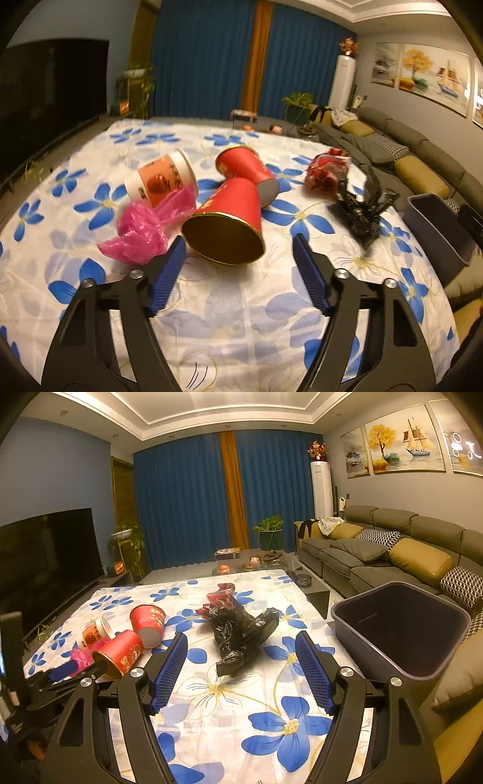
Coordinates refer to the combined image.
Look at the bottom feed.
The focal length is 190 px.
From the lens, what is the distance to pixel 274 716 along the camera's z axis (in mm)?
179

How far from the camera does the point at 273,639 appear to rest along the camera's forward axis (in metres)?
0.315

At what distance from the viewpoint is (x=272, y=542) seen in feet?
4.281

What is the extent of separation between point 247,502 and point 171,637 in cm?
307.5

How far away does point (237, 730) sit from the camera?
0.167m

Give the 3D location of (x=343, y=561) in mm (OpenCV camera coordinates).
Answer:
(927, -249, 1477)

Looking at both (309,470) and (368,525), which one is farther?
(309,470)

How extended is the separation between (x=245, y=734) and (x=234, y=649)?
0.397ft

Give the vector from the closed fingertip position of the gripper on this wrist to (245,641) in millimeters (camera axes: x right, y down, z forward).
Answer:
(7, 38, 132)

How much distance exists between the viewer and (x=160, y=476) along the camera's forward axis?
2651 millimetres

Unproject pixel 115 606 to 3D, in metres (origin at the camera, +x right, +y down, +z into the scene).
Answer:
(-0.400, 0.054, 0.500)

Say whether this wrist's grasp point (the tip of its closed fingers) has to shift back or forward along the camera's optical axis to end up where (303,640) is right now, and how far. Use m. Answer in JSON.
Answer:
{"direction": "back", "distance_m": 0.027}

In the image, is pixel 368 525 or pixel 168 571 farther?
pixel 168 571

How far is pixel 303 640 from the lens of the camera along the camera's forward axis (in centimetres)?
10.2

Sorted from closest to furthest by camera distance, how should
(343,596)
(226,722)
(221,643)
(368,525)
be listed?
(226,722) < (221,643) < (343,596) < (368,525)

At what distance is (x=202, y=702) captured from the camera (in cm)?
20.6

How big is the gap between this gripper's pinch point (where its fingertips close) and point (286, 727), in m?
0.133

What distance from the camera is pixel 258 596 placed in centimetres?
47.3

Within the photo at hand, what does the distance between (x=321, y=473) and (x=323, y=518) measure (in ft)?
2.988

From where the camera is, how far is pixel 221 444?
2.517 meters

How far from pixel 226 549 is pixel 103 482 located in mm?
2030

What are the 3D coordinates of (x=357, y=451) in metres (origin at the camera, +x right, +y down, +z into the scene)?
(1.713, -2.017, 1.737)

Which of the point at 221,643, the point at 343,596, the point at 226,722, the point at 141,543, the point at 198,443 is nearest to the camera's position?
the point at 226,722

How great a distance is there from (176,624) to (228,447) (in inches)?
131.53

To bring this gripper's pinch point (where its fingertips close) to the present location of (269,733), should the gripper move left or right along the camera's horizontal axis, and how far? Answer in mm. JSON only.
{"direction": "right", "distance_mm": 31}

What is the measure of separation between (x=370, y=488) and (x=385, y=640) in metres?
2.568
